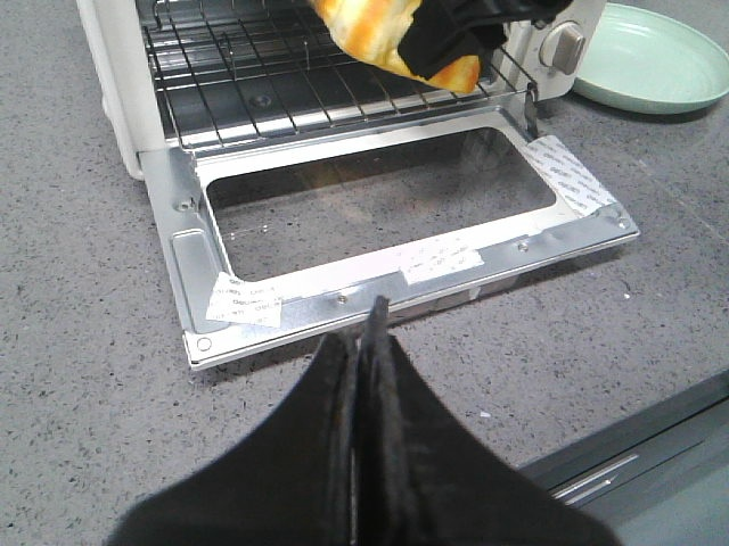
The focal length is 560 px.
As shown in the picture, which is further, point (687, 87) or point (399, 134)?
point (687, 87)

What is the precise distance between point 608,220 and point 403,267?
145 mm

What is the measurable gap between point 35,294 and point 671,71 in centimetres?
59.6

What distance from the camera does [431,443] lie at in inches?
2.98

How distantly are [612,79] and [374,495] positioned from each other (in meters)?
0.567

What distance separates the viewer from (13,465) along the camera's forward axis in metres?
0.267

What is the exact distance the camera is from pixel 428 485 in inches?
2.55

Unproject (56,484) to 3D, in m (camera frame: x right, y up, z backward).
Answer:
(-0.144, -0.110, -0.263)

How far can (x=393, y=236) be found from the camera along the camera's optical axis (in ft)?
1.279

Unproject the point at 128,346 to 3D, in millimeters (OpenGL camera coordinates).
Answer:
(-133, -55, -315)

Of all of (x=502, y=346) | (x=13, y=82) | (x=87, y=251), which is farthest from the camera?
(x=13, y=82)

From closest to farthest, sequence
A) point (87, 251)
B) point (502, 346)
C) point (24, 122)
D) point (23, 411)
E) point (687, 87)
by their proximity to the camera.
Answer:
point (23, 411)
point (502, 346)
point (87, 251)
point (24, 122)
point (687, 87)

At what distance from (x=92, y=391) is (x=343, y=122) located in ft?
0.778

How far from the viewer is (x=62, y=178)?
1.318 ft

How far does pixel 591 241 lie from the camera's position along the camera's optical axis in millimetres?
353

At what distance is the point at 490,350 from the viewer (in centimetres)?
33.2

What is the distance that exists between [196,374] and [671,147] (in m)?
0.432

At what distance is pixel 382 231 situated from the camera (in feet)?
1.284

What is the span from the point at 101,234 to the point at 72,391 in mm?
114

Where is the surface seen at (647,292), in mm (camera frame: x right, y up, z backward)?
(187, -30, -373)

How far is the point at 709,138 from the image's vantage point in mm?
503

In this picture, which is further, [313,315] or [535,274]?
[535,274]
